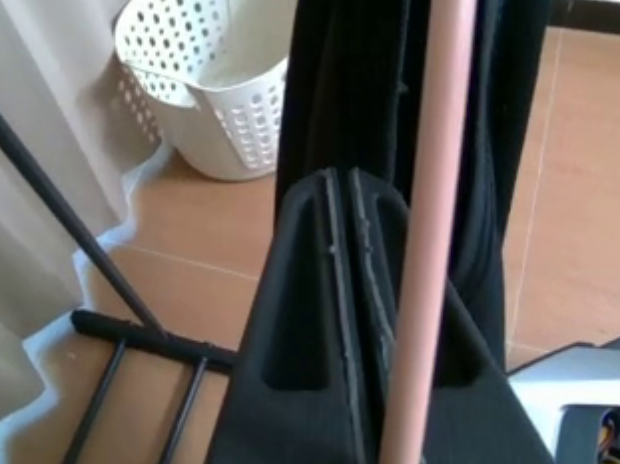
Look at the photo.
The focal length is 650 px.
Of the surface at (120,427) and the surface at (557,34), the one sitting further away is the surface at (557,34).
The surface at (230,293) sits 123.9 centimeters from the camera.
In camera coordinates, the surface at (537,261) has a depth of 119.5 centimeters.
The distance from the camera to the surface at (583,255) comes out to 119.0 centimeters.
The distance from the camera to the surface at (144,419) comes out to 113.3 centimeters.
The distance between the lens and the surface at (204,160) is 131.2 centimeters.
